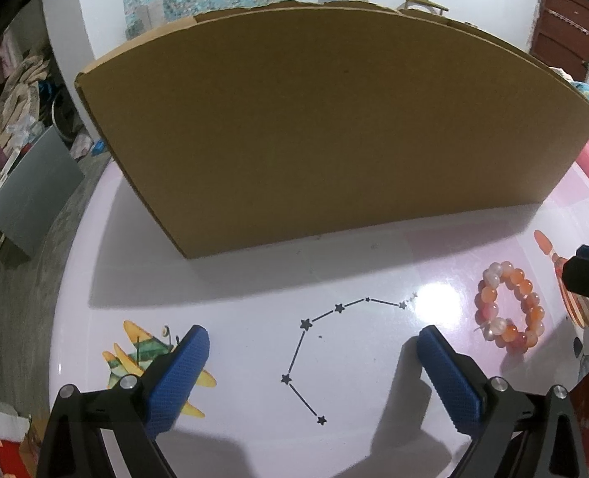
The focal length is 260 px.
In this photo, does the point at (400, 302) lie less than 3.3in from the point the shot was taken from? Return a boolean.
false
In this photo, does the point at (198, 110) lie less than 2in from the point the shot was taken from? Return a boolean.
false
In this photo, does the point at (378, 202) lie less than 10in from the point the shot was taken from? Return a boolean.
true
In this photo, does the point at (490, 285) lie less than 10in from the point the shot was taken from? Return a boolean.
true
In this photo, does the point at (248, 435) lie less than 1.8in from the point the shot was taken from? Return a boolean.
false
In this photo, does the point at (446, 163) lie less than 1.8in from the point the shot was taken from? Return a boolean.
false
